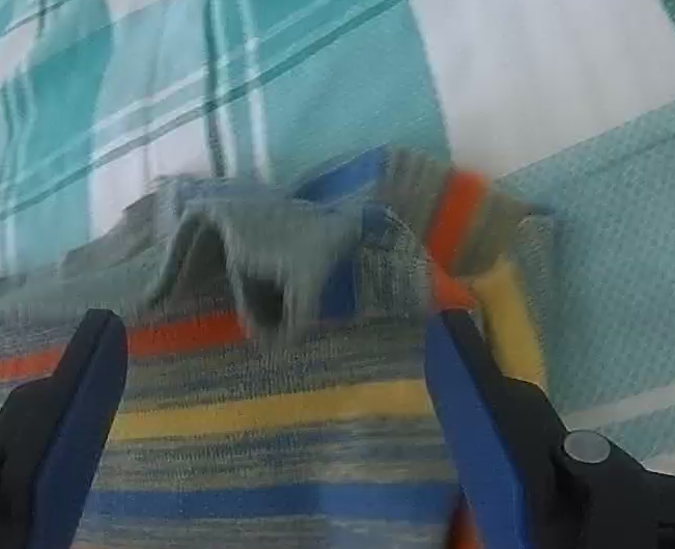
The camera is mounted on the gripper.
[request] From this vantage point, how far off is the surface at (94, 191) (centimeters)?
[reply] about 27.7cm
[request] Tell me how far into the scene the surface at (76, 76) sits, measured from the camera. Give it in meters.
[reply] about 0.317m
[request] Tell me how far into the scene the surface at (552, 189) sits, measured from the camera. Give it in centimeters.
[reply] about 15.8cm
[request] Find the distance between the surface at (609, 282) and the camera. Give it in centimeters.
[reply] about 14.5cm
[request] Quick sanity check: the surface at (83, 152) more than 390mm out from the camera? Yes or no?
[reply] no
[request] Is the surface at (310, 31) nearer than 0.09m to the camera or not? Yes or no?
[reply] no
